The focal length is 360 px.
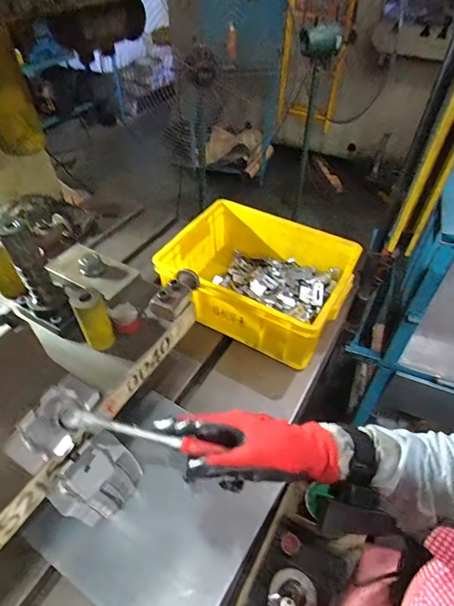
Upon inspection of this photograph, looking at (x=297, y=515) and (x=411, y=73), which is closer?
(x=297, y=515)

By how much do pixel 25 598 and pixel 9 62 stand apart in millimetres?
594

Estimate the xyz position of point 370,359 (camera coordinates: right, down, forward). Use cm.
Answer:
(41.9, 16.4, 106.6)

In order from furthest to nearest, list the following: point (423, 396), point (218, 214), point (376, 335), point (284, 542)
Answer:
point (376, 335) → point (423, 396) → point (218, 214) → point (284, 542)

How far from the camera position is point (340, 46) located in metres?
2.186

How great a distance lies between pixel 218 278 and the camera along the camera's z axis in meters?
0.821

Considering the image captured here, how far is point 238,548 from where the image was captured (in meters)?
0.508

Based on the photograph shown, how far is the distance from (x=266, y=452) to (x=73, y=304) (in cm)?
31.0

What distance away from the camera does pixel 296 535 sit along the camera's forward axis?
601 millimetres

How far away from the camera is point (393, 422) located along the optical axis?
148.6 centimetres

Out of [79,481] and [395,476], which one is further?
[79,481]

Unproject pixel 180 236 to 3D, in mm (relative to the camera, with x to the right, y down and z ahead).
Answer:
(-97, -141, 770)

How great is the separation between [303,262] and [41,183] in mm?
701

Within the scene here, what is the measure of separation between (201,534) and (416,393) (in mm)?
813

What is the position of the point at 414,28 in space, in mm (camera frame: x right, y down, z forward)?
(1045, -1524, 2029)

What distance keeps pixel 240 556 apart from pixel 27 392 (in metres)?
0.362

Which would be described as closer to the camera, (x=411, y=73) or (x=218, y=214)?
(x=218, y=214)

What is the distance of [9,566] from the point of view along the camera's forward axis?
18.70 inches

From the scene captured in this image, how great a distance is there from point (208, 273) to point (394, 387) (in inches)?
26.48

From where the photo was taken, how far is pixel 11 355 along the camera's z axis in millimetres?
455

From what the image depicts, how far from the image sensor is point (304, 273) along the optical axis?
769 mm

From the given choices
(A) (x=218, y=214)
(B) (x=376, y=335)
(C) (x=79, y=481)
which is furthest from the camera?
(B) (x=376, y=335)

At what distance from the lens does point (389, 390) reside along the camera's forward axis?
1.119 meters
